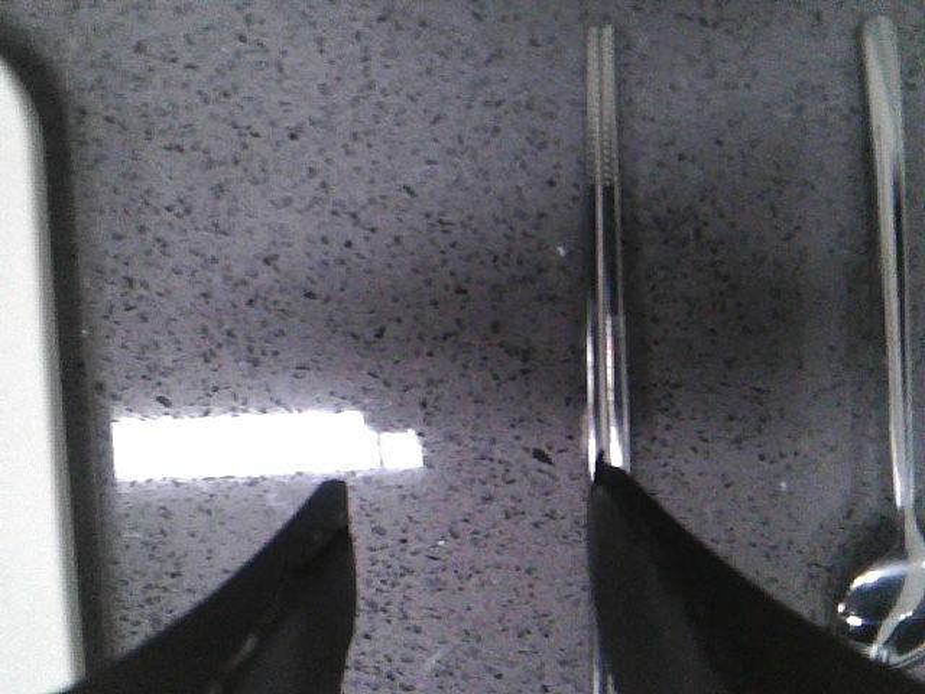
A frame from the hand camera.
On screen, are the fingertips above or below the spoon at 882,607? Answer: above
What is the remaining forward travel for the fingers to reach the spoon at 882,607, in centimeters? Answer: 6.4cm
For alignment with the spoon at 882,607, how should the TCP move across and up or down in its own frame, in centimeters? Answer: right 11.5cm, down 7.2cm
